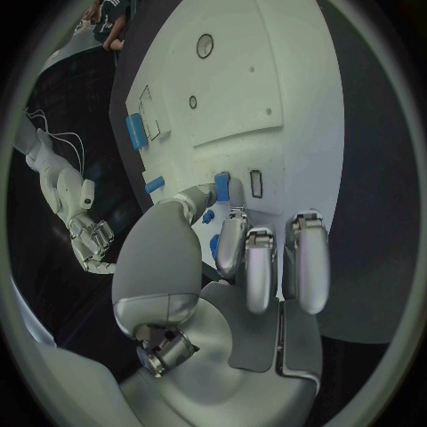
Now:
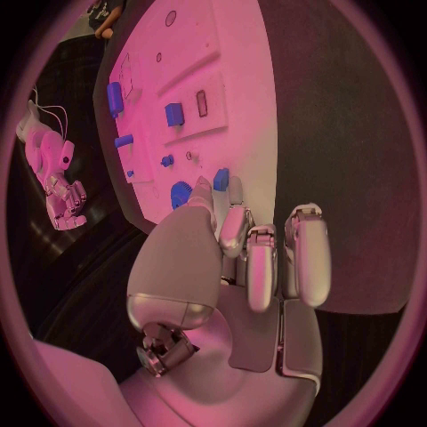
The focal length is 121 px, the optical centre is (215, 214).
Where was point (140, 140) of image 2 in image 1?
[173, 184]
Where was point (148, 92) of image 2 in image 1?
[179, 137]
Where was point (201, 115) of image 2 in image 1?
[254, 196]
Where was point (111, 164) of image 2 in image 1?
[136, 184]
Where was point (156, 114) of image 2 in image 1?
[192, 166]
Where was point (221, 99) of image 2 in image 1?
[281, 188]
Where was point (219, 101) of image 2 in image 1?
[277, 190]
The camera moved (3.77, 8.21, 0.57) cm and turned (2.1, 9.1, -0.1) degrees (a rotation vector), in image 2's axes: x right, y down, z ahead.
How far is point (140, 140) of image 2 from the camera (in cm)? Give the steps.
Match in image 1: (173, 184)
Lens distortion: too large to triangulate
Depth ≈ 20.0 cm
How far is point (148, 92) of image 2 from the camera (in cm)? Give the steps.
Match in image 1: (179, 137)
Lens distortion: too large to triangulate
Depth ≈ 14.7 cm
